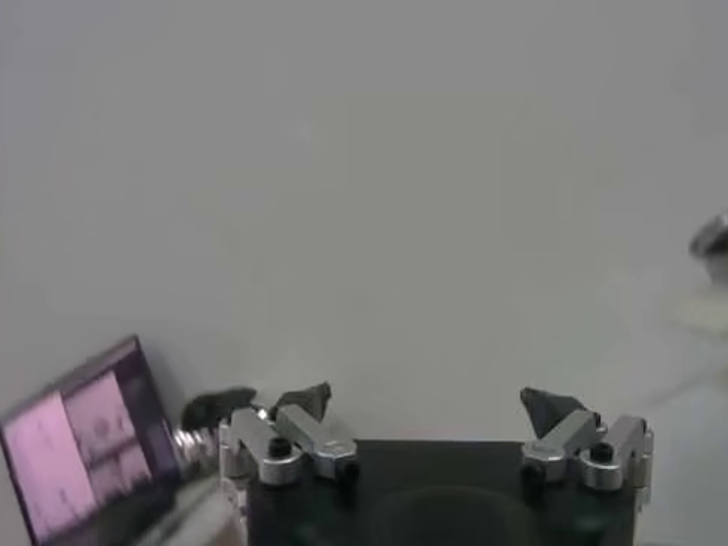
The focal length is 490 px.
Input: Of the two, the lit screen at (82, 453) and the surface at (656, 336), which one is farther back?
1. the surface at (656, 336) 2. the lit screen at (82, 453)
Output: 2. the lit screen at (82, 453)
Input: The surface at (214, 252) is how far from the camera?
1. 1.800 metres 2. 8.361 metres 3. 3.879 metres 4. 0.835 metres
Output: 4. 0.835 metres
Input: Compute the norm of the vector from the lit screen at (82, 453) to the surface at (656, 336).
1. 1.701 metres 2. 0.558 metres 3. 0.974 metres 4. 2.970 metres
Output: 3. 0.974 metres
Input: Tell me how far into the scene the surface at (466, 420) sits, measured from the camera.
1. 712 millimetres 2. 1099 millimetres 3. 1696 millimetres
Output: 1. 712 millimetres
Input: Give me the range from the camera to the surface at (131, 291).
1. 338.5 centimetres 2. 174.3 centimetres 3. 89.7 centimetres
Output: 3. 89.7 centimetres
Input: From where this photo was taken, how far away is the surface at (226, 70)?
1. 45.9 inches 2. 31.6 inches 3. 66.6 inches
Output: 2. 31.6 inches
